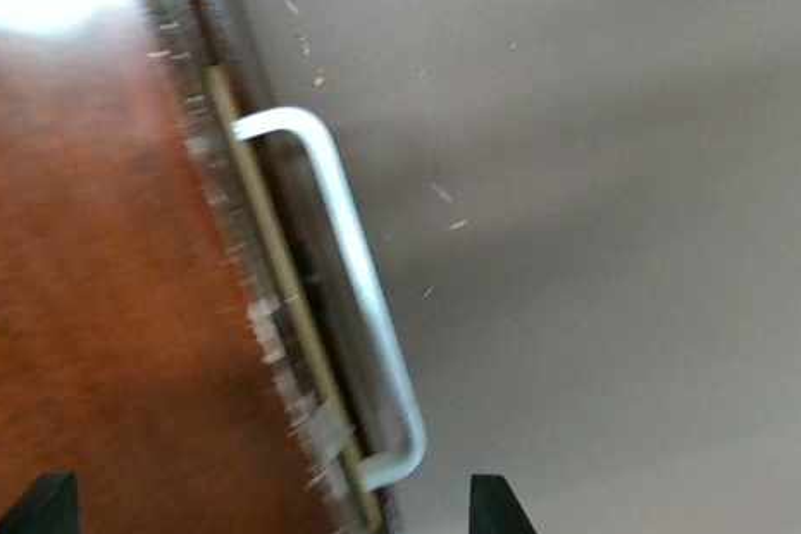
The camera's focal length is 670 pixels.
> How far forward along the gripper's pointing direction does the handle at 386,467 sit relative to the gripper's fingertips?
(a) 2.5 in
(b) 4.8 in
(b)
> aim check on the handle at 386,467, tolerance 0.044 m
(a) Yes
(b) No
(b)
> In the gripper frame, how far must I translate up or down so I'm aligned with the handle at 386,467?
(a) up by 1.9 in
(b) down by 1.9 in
(b)
